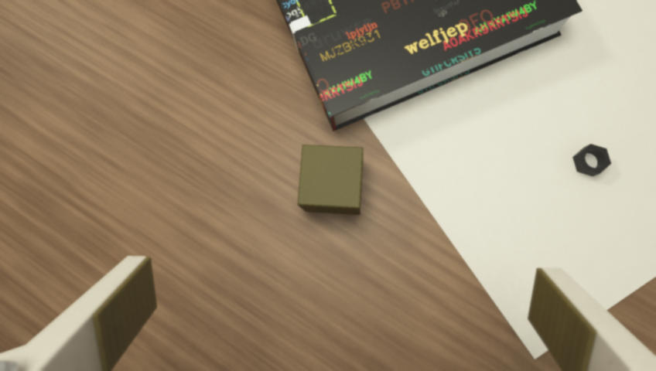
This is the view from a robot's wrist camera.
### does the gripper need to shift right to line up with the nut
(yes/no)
Yes.

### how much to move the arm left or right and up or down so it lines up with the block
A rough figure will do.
Left by 5 mm, then up by 10 mm.

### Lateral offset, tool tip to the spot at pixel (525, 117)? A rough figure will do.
Right by 90 mm.

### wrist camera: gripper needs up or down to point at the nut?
Up.

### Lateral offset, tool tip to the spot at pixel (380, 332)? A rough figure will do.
Right by 19 mm.

